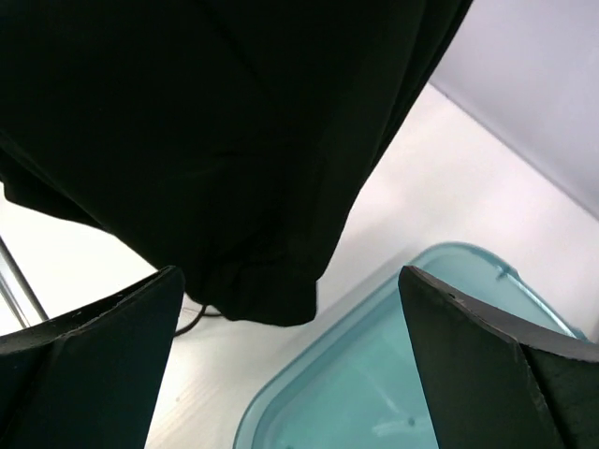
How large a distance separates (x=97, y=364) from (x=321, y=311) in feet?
1.201

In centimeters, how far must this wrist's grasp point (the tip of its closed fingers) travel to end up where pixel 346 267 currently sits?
33.2

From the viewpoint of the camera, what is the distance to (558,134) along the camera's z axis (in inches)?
23.50

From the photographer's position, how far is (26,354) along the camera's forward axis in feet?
0.213

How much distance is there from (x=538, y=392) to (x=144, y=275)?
16.64 inches

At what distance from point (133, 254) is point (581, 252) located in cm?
63.6

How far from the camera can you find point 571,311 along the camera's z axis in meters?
0.496

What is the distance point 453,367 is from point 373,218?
42.3 cm

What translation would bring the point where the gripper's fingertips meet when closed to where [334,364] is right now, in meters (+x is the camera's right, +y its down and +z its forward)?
(0.043, 0.134, 0.263)

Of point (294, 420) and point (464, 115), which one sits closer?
point (294, 420)

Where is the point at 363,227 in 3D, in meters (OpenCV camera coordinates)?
(0.089, 0.000, 0.507)

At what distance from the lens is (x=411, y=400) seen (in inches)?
15.95

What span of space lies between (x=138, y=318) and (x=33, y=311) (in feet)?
1.202

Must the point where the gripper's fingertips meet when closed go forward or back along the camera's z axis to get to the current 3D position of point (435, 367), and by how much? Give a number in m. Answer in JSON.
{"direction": "back", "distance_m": 0.034}

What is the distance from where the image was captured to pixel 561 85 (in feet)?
1.834

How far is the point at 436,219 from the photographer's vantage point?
53.4 cm

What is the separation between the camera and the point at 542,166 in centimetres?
64.0

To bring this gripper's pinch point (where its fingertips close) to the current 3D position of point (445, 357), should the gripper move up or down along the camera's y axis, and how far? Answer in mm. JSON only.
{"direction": "down", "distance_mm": 18}

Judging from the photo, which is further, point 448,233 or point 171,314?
point 448,233

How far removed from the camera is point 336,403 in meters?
0.392

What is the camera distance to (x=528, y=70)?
581mm

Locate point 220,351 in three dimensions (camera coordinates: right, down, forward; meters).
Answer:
(-0.086, 0.135, 0.398)

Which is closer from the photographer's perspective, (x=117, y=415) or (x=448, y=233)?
(x=117, y=415)

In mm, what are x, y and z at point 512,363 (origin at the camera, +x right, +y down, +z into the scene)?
(43, 28, 74)

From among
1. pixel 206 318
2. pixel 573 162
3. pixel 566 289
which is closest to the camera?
pixel 206 318

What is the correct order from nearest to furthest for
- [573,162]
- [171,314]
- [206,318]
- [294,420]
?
[171,314] < [294,420] < [206,318] < [573,162]
